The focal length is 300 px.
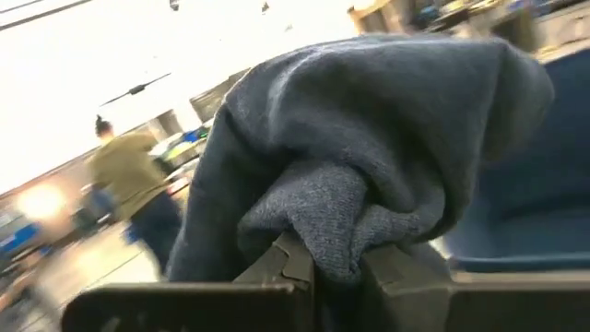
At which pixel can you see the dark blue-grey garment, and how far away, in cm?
(324, 242), 7.2 cm

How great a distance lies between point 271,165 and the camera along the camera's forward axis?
0.106m

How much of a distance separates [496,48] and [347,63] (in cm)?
4.6

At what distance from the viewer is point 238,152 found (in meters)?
0.107

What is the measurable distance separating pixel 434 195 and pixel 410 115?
0.084ft

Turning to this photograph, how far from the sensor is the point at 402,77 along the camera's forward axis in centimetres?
8.8

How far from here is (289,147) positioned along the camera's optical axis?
3.84 inches

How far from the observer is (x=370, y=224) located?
7.9 centimetres

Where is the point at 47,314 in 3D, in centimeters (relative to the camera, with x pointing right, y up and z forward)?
(-212.2, -123.3, 250.8)

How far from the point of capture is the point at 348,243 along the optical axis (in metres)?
0.076

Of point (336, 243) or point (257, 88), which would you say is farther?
point (257, 88)

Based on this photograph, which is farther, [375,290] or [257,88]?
[257,88]

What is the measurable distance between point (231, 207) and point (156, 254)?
8.044 feet

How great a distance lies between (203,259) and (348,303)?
0.062 m

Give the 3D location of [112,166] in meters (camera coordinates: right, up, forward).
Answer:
(-1.304, 0.016, 2.081)

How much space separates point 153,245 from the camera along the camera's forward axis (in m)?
2.206

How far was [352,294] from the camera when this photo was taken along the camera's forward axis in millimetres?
74
